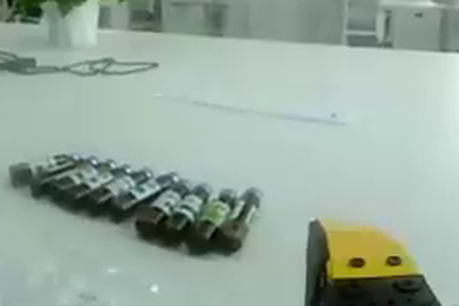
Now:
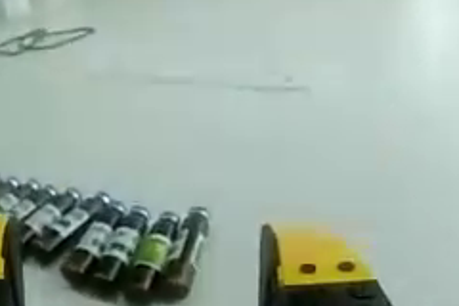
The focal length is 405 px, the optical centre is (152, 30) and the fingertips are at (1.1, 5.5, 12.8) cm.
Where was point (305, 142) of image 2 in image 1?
[346, 159]
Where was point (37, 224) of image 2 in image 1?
[115, 189]
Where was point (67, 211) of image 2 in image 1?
[142, 182]
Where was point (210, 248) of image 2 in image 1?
[261, 221]
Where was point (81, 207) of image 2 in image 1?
[154, 180]
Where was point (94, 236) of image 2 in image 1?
[166, 200]
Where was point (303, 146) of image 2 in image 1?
[344, 161]
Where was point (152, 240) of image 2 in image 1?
[214, 205]
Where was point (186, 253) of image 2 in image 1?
[242, 216]
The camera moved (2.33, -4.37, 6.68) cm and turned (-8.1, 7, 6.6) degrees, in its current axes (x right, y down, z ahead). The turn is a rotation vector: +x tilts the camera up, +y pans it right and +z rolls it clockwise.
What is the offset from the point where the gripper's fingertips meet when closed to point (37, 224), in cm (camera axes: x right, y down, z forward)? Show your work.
Match in image 1: (115, 189)
Lens distortion: too large to triangulate
Depth by eye ≈ 23.9 cm
Right of the camera ≈ -7.7 cm
Down from the camera ≈ 12.9 cm
From the fingertips = (right, down, depth) - fingertips = (-7.7, 12.9, 23.9) - (1.1, 5.5, 12.8) = (-8.8, 7.4, 11.1) cm
Would closing now pinch that exact spot? no
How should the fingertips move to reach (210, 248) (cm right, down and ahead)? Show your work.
Match in image 1: (261, 221)
Lens distortion: large, but it has little effect on this depth
Without the rotation = (261, 221) rotated by (8.1, -7, -6.6) degrees = (222, 141)
Disparity in y = 141 - 248 = -107 px
Pixels from centre = 141 - 30 = 111 px
Depth = (focal length · move down - pixels from centre · move ahead) / disparity = (405 · (-4.37) - 111 · 6.68) / (-107) = (-1769.85 - 741.48) / (-107) = -2511.33 / (-107) = 23.5 cm
Right of the camera ≈ 3.8 cm
Down from the camera ≈ 14.2 cm
From the fingertips = (right, down, depth) - fingertips = (3.8, 14.2, 23.5) - (1.1, 5.5, 12.8) = (2.7, 8.7, 10.7) cm
Would closing now pinch that exact spot? no
